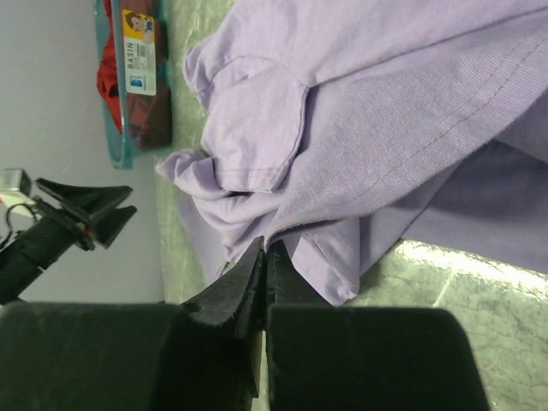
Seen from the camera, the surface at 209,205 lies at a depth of 37.4 centimetres.
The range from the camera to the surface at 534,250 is 14.8 centimetres.
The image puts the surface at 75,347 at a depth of 3.1 centimetres.
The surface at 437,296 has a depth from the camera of 19.0 centimetres.
